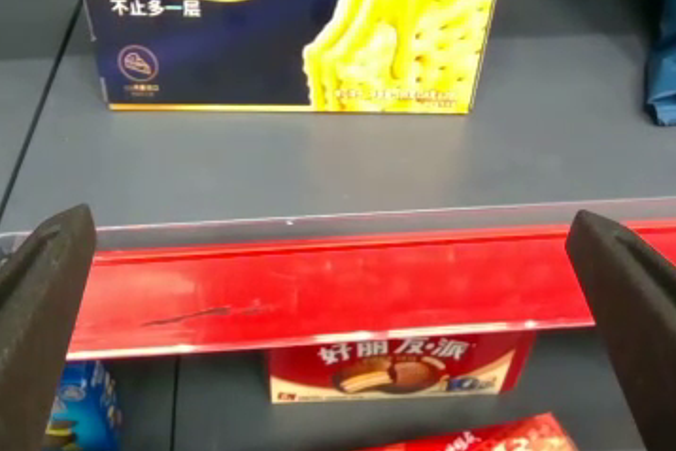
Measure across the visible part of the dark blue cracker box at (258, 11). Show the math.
Physical size ~ 17.2 cm
Edge pixels: (85, 11), (493, 11)
Size in pixels = 493 - 85 = 408 px
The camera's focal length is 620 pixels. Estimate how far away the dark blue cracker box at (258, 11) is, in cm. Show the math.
Distance = focal length * physical size / size in pixels = 620 * 17.2 / 408 = 26.1 cm
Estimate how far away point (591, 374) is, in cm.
69.0
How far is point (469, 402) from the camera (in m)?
0.665
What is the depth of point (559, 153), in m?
0.271
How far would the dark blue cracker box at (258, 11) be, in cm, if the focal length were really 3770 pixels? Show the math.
Distance = focal length * physical size / size in pixels = 3770 * 17.2 / 408 = 158.9 cm
